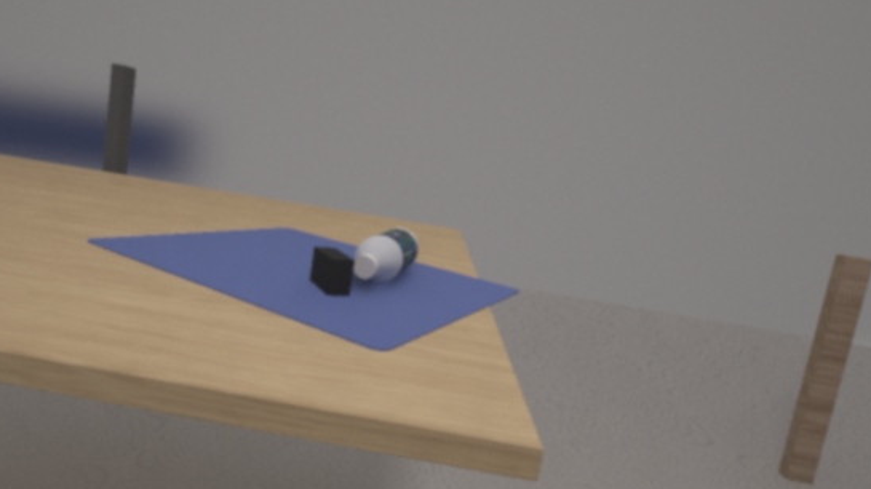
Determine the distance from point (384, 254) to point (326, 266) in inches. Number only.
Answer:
4
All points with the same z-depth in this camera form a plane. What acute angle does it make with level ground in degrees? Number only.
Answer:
81
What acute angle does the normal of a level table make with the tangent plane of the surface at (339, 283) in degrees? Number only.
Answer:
0
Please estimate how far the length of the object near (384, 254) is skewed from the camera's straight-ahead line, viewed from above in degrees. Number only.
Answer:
9
